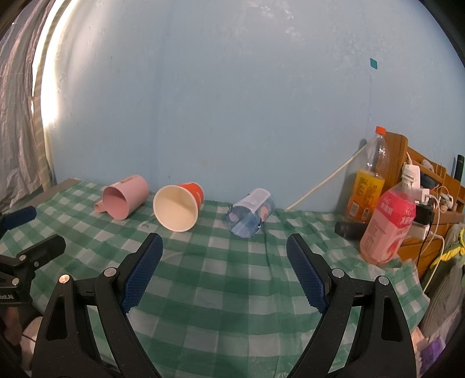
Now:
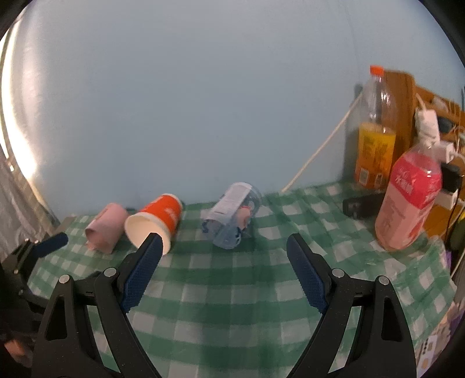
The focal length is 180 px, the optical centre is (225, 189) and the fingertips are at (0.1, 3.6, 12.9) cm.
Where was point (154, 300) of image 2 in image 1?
[172, 268]
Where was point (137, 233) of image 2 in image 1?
[161, 205]
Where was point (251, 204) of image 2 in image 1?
[269, 206]
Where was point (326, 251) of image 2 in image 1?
[324, 253]
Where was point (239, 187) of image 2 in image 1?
[261, 191]
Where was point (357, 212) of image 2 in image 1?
[346, 233]
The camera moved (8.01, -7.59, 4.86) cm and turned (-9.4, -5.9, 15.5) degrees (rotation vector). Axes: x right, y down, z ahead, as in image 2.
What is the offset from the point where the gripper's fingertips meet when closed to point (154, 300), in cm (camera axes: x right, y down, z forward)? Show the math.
Same point in image 1: (172, 268)
Lens distortion: too large to triangulate
Depth by eye ≈ 21.2 cm
Right of the camera ≈ -10.5 cm
Down from the camera ≈ 16.4 cm
From the fingertips = (right, down, depth) - fingertips = (-10.5, 16.4, 21.2) - (0.1, 3.6, 12.9) = (-10.6, 12.8, 8.3) cm
Between the fingers? no
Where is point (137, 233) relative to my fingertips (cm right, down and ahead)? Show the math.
Same point in image 1: (161, 205)
Lens distortion: too large to triangulate
Depth by eye ≈ 29.7 cm
Right of the camera ≈ -16.4 cm
Down from the camera ≈ 8.1 cm
From the fingertips = (right, down, depth) - fingertips = (-16.4, 8.1, 29.7) - (0.1, 3.6, 12.9) = (-16.5, 4.5, 16.8) cm
Between the fingers? no
